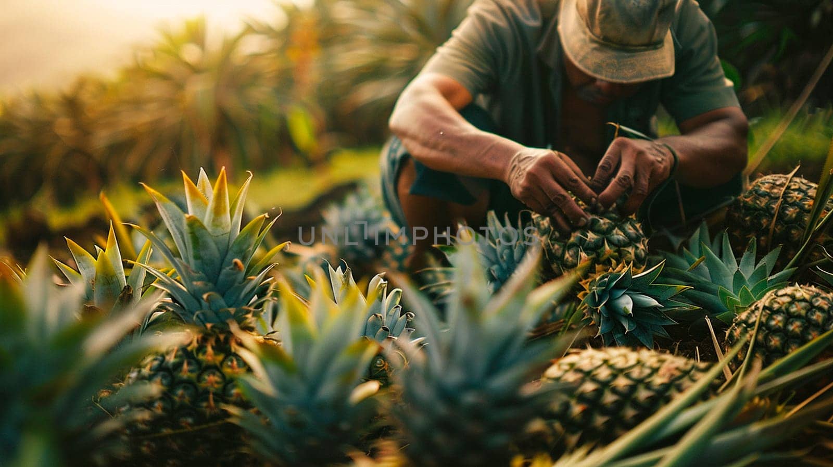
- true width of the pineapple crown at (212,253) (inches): 7
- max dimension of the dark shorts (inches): 24
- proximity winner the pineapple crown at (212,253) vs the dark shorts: pineapple crown
